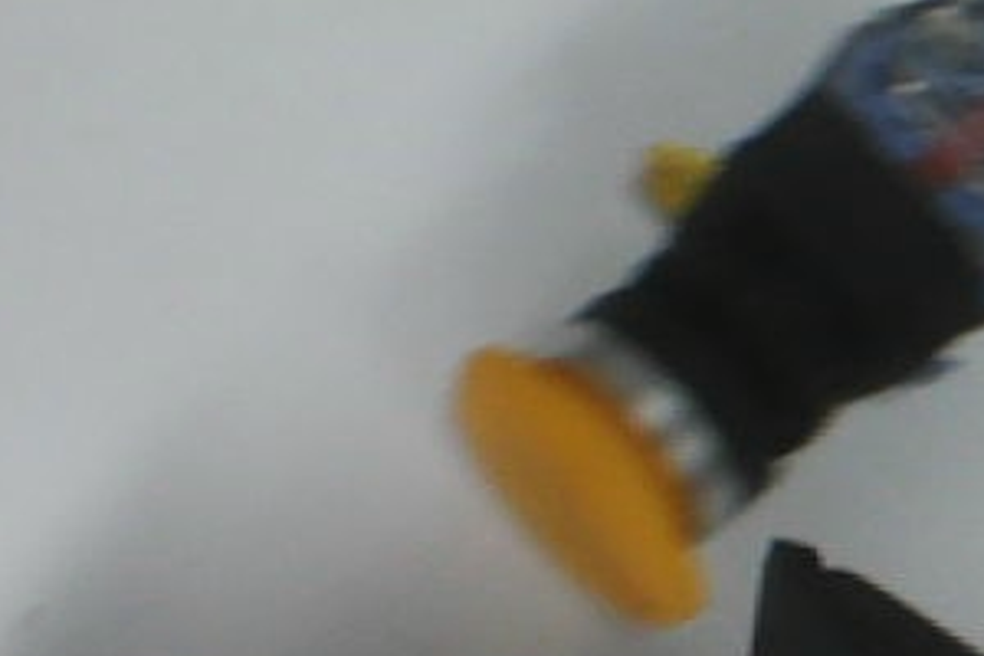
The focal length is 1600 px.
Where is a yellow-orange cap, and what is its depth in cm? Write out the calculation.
Pixel: (572, 464)
Opposite edges: (467, 362), (703, 599)
Span in the image = √((703 - 467)² + (599 - 362)²) = 334 px
Actual span ≈ 3.6 cm
Distance from the camera = focal length · actual span / span in the image = 1600 · 3.6 / 334 = 17.2 cm
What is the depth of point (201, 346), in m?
0.212
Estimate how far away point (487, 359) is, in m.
0.178
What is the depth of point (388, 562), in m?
0.204
